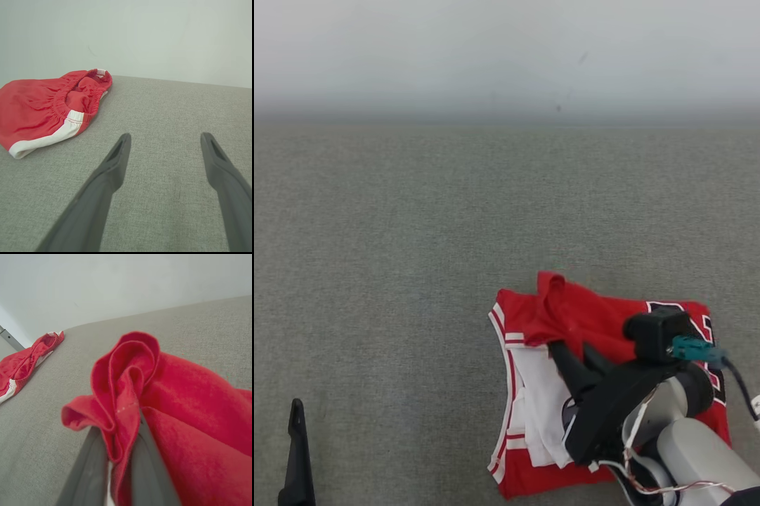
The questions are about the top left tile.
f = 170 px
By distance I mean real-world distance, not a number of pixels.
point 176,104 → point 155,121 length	2.7 inches
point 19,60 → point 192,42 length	24.9 inches
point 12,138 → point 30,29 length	21.8 inches
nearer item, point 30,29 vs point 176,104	point 176,104
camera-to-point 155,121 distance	10.7 inches
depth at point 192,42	20.4 inches
